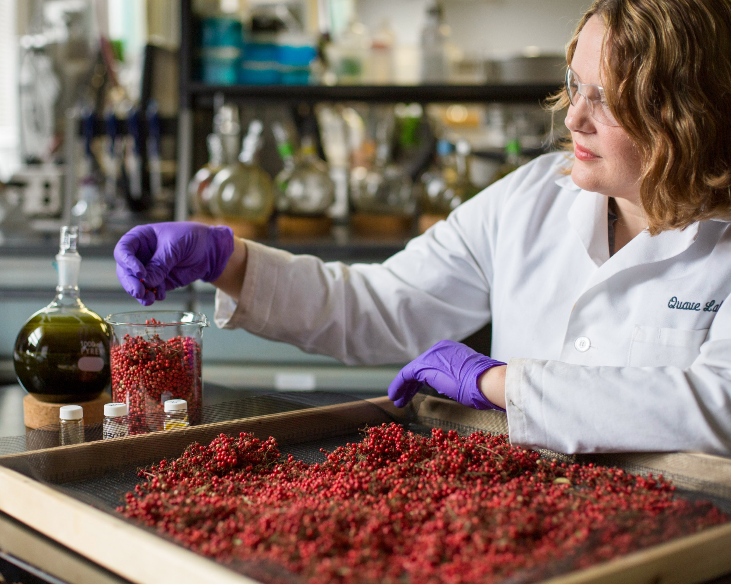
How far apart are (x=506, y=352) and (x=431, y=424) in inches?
13.4

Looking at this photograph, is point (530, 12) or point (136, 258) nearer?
point (136, 258)

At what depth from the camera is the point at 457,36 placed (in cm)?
432

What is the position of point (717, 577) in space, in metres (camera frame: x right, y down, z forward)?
(0.28, 0.23, 0.60)

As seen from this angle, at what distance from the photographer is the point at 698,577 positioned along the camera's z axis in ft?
1.90

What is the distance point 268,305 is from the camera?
1235mm

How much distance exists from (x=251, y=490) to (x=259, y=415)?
20 cm

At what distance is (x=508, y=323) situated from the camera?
123 centimetres

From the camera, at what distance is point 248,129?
2588 millimetres

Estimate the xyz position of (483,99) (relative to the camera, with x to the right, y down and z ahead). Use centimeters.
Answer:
(34, -56, 219)

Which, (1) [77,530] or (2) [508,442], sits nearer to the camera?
(1) [77,530]

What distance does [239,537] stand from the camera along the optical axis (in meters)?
0.57

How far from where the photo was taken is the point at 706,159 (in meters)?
1.02

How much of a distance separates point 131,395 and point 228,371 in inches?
50.6

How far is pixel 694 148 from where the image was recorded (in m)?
0.99

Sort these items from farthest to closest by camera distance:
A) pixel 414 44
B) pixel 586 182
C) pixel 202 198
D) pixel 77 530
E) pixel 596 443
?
pixel 414 44, pixel 202 198, pixel 586 182, pixel 596 443, pixel 77 530

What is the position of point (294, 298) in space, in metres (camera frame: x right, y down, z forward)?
(-0.12, 0.01, 1.25)

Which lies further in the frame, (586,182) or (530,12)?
(530,12)

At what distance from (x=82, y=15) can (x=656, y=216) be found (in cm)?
272

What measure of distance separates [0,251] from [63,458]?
165 centimetres

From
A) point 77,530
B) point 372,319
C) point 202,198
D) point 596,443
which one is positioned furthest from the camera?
point 202,198

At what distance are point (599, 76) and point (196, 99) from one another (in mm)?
1548

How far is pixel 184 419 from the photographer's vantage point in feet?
2.87
